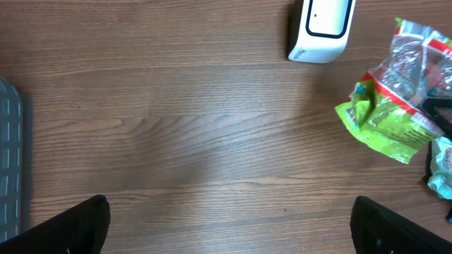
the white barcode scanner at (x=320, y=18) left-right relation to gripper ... Right
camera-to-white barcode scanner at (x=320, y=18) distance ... 38 cm
